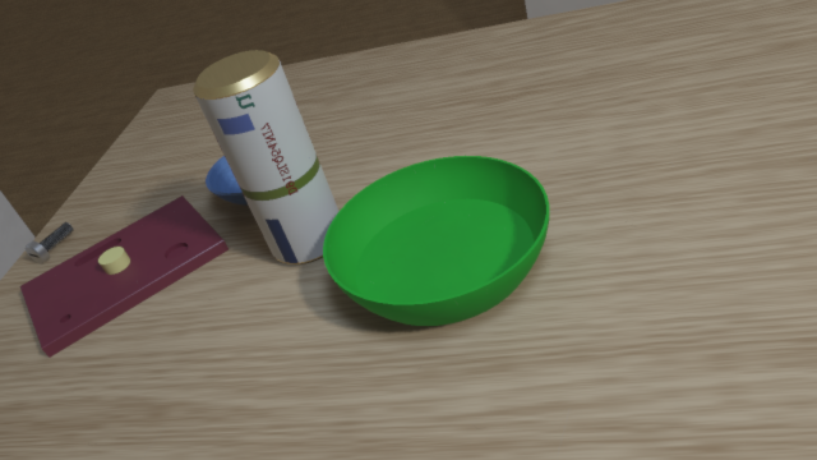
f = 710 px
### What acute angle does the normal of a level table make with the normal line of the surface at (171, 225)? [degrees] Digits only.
0

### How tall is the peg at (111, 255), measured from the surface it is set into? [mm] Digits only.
10

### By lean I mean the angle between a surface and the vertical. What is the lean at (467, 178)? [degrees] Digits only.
24

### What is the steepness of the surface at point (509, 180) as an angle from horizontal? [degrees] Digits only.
70

